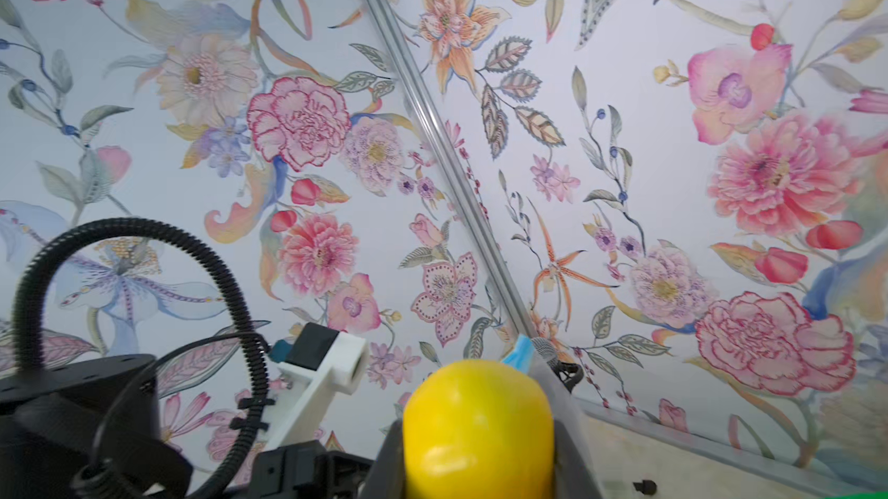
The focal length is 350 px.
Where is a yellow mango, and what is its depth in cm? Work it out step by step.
Pixel: (478, 421)
Opposite edges: (405, 466), (553, 467)
Span in pixels = √((553 − 405)² + (467 − 466)²) = 148 px
Real span ≈ 3.2 cm
Distance from the camera = focal length × real span / span in pixels = 350 × 3.2 / 148 = 7.6 cm
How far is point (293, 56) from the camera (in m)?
0.622
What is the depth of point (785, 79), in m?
0.310
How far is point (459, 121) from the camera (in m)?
0.675
